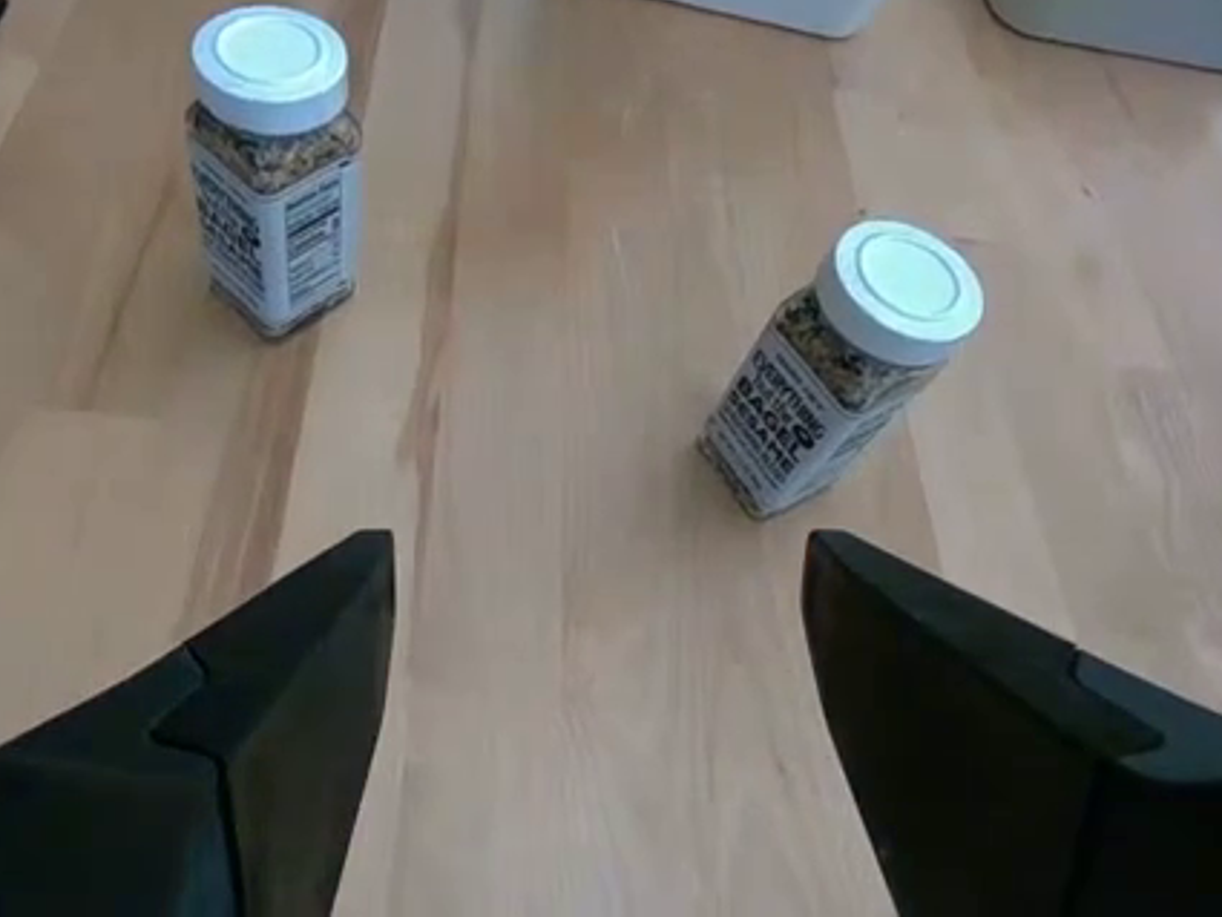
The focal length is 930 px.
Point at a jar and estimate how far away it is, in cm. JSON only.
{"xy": [866, 332], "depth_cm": 25.8}
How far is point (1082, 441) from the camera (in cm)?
38.2
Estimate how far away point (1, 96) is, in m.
0.387
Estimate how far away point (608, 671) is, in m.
0.296
